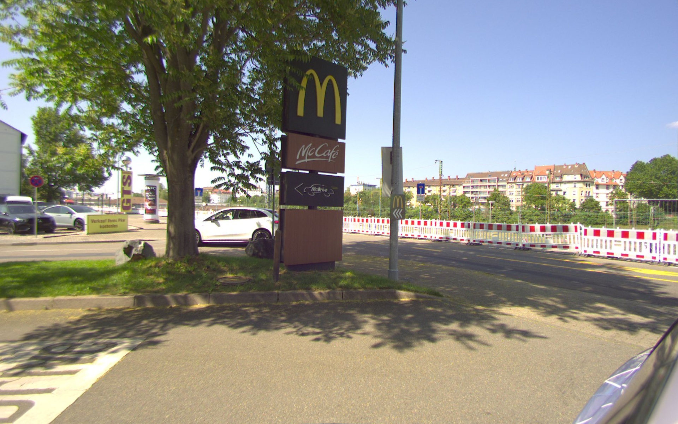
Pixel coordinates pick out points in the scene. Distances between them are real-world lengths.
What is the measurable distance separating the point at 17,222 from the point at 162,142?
747 inches

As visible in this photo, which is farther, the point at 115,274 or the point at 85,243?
the point at 85,243

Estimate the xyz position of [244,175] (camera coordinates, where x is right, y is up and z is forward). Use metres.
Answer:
(-2.06, 0.72, 8.04)

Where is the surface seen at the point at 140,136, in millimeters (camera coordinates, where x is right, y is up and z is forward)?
(-4491, 1582, 8131)

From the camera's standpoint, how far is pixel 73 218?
22948mm

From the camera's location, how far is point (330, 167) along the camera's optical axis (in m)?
7.58

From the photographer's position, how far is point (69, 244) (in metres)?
16.6

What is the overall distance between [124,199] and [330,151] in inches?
806

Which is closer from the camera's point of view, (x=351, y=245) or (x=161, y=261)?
(x=161, y=261)

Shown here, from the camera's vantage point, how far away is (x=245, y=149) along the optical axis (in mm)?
7945

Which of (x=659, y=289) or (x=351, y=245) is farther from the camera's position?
(x=351, y=245)

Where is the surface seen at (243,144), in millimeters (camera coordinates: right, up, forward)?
(-2055, 1369, 7901)

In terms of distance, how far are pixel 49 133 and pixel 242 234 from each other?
6103 cm

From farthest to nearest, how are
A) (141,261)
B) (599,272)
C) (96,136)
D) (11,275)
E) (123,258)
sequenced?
(599,272), (96,136), (123,258), (141,261), (11,275)

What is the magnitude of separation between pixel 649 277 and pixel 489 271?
3.70 metres

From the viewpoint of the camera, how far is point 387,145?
7.23 metres

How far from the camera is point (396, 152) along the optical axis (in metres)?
7.03

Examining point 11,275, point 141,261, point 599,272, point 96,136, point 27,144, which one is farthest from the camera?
point 27,144

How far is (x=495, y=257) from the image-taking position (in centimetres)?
1213

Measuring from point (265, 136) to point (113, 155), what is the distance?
4.84 m

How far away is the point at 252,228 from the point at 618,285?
40.4ft

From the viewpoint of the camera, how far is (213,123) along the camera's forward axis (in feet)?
20.9

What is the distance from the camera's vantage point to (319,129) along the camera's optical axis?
7.38m
